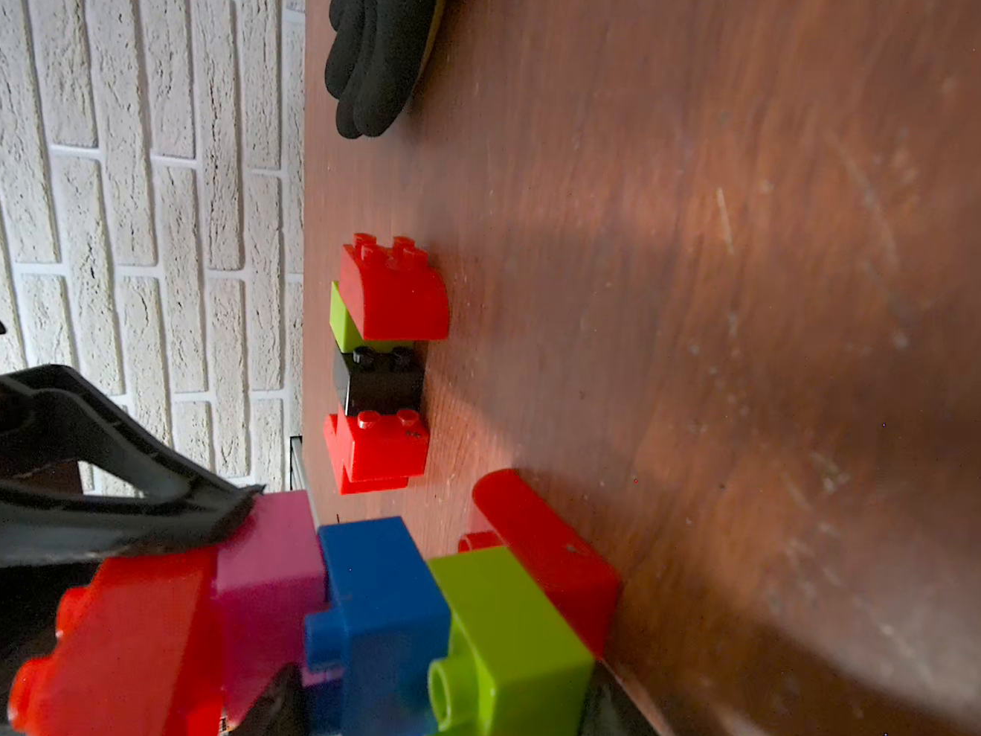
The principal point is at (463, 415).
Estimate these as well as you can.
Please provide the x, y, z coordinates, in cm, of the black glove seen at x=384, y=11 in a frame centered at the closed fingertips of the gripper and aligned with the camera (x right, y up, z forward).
(-2.0, 16.9, 6.5)

